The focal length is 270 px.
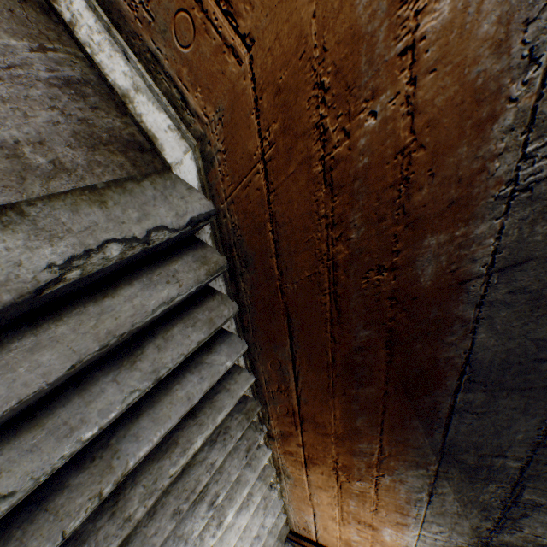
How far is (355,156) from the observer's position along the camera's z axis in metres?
0.91

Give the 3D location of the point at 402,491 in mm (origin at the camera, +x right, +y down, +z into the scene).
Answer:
(758, 1287, 1611)

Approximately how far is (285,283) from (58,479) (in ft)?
3.98

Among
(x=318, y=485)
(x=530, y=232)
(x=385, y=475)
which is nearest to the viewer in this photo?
(x=530, y=232)

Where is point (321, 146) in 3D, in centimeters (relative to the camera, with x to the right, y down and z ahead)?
(17, -44, 95)

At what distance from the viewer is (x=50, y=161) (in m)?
1.01

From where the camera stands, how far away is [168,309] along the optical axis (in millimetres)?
1334

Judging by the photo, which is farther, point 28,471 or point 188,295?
point 188,295

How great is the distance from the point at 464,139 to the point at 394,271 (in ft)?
1.49

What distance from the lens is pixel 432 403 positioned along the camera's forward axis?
3.93 ft

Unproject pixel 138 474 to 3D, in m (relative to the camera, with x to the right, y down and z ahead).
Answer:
(-0.67, 1.00, 1.36)

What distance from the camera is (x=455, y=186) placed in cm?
79

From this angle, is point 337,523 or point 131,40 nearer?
point 131,40

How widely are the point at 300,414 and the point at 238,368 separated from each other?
514 millimetres

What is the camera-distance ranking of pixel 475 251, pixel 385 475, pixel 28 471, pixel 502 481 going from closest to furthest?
pixel 475 251 < pixel 28 471 < pixel 502 481 < pixel 385 475

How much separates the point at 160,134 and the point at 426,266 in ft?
4.17

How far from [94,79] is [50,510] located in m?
1.80

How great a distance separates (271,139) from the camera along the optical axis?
1048 millimetres

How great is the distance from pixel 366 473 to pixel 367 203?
172 cm

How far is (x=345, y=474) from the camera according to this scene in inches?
74.0

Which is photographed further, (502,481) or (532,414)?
(502,481)

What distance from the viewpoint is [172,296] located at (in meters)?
1.27

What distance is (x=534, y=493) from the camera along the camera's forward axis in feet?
3.66
